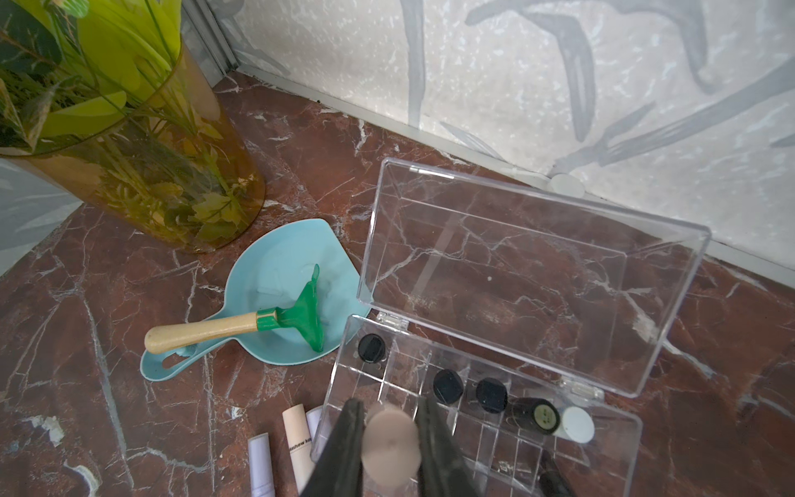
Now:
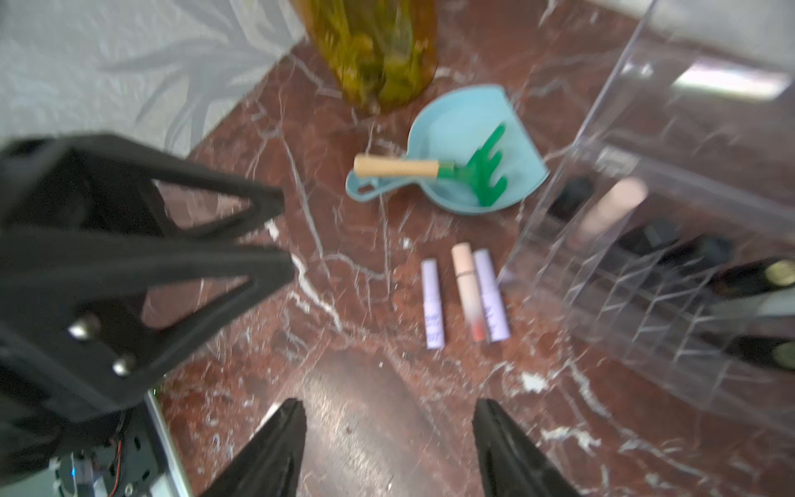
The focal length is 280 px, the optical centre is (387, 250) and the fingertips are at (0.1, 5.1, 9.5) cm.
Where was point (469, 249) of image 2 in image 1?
[302, 413]
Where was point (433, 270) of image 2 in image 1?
[262, 450]
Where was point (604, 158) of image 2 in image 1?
[384, 320]
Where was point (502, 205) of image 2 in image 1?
[333, 347]
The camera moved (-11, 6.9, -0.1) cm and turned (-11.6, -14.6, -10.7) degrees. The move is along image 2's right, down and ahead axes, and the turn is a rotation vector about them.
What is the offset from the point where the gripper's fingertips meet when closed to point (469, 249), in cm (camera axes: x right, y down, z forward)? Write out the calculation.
In image 1: (302, 413)
Lens distortion: small
Corrected for the turn = (302, 413) rotated by (11.6, 14.6, 10.7) degrees = (360, 329)
Disparity in x = 360 − 469 = -109 px
Pixels from centre = 360 − 387 = -27 px
Depth = (focal length × move right − pixels from centre × move ahead) ÷ disparity = (280 × (-11) − (-27) × (-0.1)) ÷ (-109) = (-3080 − 2.7) ÷ (-109) = -3082.7 ÷ (-109) = 28.3 cm
Right of the camera = (x − centre x) × depth ÷ focal length = (469 − 387) × 28.3 ÷ 280 = 8.3 cm
Down from the camera = (y − centre y) × depth ÷ focal length = (249 − 250) × 28.3 ÷ 280 = -0.1 cm
From the fingertips = (right, down, depth) − fingertips = (8.3, -0.1, 28.3) − (0.1, 5.1, 9.5) = (8.2, -5.2, 18.8) cm
Between the fingers? no
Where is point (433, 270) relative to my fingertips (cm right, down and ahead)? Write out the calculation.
In image 1: (262, 450)
Lens distortion: small
Corrected for the turn = (262, 450) rotated by (11.6, 14.6, 10.7) degrees = (325, 347)
Disparity in x = 325 − 433 = -108 px
Pixels from centre = 325 − 387 = -62 px
Depth = (focal length × move right − pixels from centre × move ahead) ÷ disparity = (280 × (-11) − (-62) × (-0.1)) ÷ (-108) = (-3080 − 6.2) ÷ (-108) = -3086.2 ÷ (-108) = 28.6 cm
Right of the camera = (x − centre x) × depth ÷ focal length = (433 − 387) × 28.6 ÷ 280 = 4.7 cm
Down from the camera = (y − centre y) × depth ÷ focal length = (270 − 250) × 28.6 ÷ 280 = 2.0 cm
From the fingertips = (right, down, depth) − fingertips = (4.7, 2.0, 28.6) − (0.1, 5.1, 9.5) = (4.6, -3.1, 19.1) cm
Between the fingers? no
